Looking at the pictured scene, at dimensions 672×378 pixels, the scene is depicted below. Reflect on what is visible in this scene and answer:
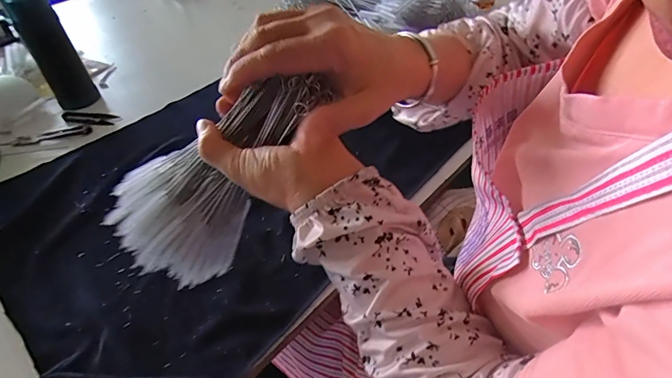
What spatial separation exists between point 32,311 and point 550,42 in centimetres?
56.9

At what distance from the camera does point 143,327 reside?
402 millimetres

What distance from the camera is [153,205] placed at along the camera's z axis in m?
0.325

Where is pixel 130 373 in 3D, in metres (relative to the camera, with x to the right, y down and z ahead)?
(-0.187, 0.168, 0.367)

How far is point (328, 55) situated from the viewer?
0.244 metres

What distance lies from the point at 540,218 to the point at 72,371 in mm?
413

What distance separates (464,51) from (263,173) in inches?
8.36

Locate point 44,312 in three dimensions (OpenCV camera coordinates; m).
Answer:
(-0.306, 0.130, 0.424)

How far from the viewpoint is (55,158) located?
2.070 ft

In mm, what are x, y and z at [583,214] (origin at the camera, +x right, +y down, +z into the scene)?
(110, 11, 179)

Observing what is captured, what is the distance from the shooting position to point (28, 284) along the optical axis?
1.479 ft

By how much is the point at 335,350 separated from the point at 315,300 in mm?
77

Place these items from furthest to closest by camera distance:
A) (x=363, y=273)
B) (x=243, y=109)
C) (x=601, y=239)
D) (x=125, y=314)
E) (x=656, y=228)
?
1. (x=125, y=314)
2. (x=243, y=109)
3. (x=363, y=273)
4. (x=601, y=239)
5. (x=656, y=228)

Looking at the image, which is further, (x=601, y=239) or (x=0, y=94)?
(x=0, y=94)

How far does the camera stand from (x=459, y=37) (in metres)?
0.355

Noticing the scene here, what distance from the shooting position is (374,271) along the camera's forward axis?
0.249 meters

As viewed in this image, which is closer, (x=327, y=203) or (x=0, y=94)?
(x=327, y=203)

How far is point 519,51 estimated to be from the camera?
37.2 centimetres

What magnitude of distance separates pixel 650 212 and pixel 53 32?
28.61 inches

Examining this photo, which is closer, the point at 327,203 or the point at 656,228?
the point at 656,228

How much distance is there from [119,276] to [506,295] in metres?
0.412

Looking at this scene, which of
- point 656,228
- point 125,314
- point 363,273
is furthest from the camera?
point 125,314

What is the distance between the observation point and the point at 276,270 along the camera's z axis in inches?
17.59
